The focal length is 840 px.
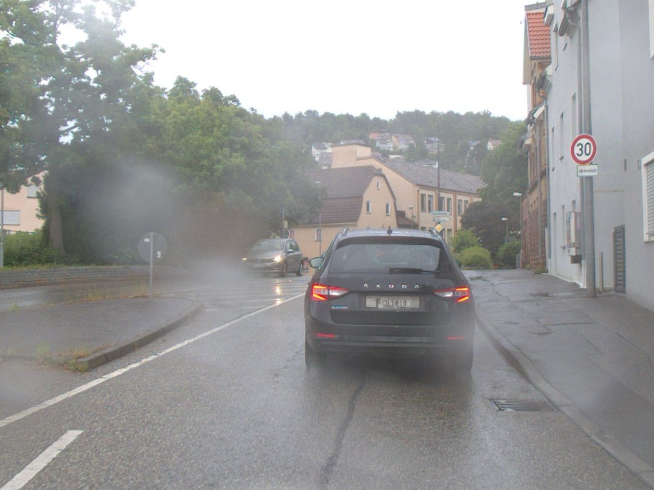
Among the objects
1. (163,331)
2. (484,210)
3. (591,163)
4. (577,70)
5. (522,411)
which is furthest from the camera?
(484,210)

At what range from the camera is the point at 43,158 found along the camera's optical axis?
27572 mm

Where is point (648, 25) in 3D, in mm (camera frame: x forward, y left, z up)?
(13849, -5322, 3473)

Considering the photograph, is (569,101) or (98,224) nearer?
(569,101)

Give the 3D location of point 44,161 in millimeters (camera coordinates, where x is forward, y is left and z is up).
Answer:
(27424, 9269, 2600)

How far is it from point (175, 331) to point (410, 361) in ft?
16.6

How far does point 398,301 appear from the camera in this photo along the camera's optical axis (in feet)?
25.4

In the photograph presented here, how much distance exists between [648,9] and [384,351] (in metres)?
8.96

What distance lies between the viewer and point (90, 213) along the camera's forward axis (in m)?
29.1

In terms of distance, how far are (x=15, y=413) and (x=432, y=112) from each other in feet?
178

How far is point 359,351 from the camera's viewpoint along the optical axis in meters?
7.80

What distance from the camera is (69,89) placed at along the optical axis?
92.1 ft

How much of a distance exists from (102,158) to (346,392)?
81.8ft

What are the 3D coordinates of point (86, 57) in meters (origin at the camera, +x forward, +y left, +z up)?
(28.83, 8.34, 6.17)

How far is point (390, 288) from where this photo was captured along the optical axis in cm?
776

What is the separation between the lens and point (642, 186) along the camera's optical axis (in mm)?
14802

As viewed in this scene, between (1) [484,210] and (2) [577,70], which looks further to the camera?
(1) [484,210]

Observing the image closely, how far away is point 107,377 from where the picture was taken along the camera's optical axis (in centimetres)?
817

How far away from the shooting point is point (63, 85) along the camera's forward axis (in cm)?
2741

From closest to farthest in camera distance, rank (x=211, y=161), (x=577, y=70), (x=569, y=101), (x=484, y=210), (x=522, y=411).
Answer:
(x=522, y=411) → (x=577, y=70) → (x=569, y=101) → (x=211, y=161) → (x=484, y=210)

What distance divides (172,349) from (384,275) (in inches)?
136

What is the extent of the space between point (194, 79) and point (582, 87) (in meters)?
35.7

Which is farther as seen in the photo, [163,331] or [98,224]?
[98,224]
